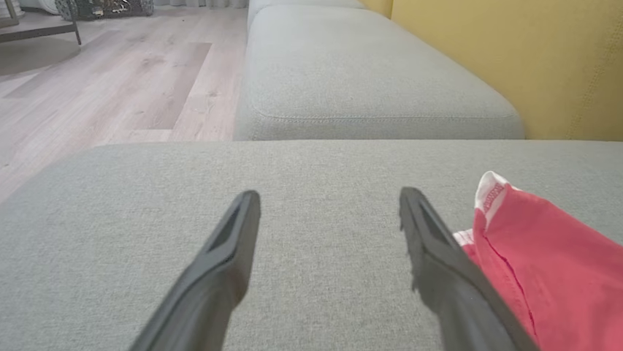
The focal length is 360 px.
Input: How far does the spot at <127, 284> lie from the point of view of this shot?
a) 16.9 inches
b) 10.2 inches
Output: b)
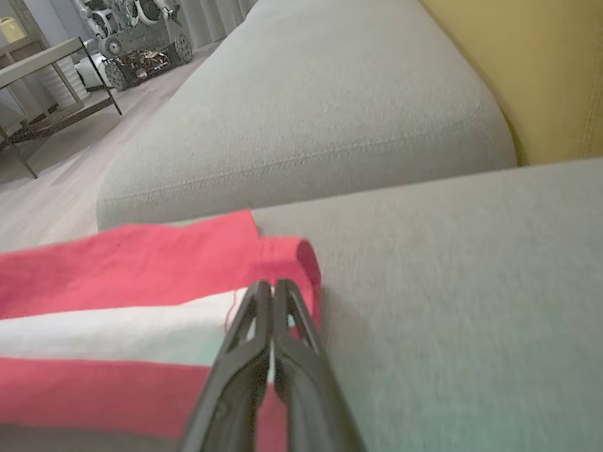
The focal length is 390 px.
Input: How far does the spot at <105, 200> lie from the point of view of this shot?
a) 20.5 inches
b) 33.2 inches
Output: a)
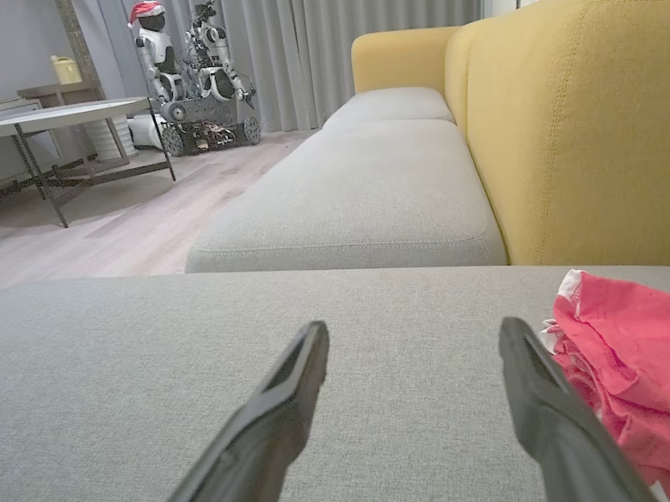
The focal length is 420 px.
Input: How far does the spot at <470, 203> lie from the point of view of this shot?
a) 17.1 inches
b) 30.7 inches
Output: b)
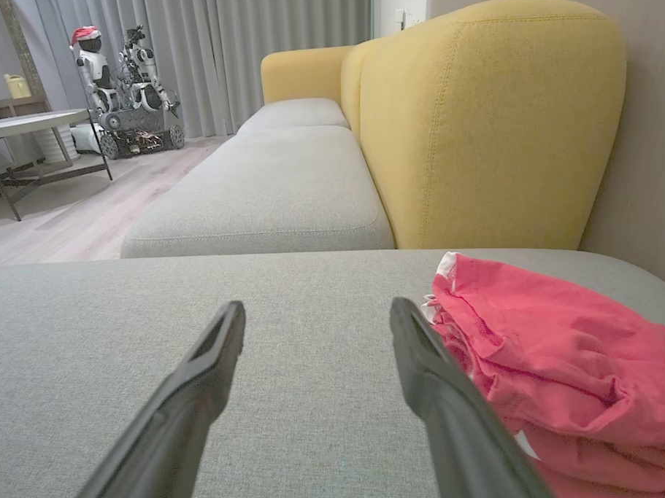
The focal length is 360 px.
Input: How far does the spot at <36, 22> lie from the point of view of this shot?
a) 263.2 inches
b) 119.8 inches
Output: b)
